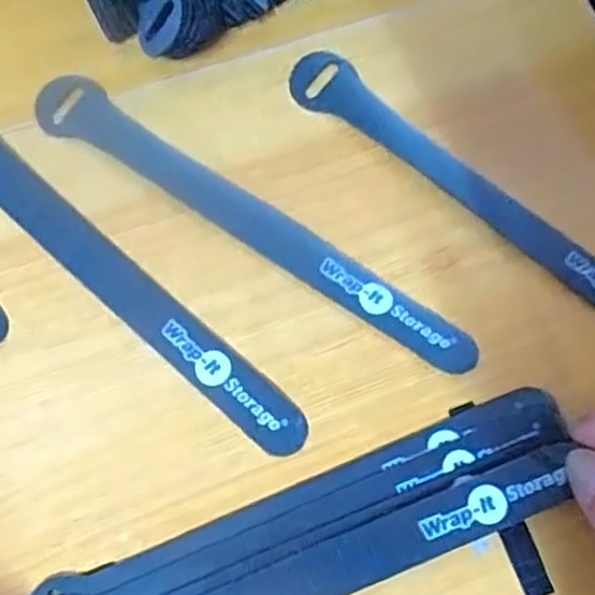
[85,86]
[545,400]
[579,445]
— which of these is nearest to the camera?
[579,445]

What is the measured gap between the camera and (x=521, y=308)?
11.63 inches

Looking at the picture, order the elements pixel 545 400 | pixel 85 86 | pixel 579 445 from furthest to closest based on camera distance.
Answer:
pixel 85 86
pixel 545 400
pixel 579 445

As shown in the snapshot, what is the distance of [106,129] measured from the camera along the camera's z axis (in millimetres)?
305

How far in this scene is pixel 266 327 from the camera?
287 millimetres

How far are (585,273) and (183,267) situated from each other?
0.509 feet

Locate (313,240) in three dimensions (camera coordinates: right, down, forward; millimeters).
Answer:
(6, -22, 294)

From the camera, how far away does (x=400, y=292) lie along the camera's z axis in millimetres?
292

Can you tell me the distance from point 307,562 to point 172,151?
0.166 m

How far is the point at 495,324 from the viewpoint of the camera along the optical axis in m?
0.292

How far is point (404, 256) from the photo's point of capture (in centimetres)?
30.0

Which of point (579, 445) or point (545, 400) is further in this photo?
point (545, 400)

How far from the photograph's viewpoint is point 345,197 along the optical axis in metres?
0.305

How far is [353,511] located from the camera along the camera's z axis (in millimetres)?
264

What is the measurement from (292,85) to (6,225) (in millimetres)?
129

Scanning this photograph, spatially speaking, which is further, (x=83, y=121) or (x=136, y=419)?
(x=83, y=121)

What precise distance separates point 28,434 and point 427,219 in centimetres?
17.3

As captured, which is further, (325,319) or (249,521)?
(325,319)

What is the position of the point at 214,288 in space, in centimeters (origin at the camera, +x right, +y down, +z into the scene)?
(-3.2, -0.3, 28.9)

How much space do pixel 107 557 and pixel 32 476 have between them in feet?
0.132

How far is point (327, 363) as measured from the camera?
0.283m

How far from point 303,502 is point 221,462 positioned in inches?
1.28

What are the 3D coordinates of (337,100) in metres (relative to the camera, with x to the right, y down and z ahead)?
(0.016, -0.080, 0.315)
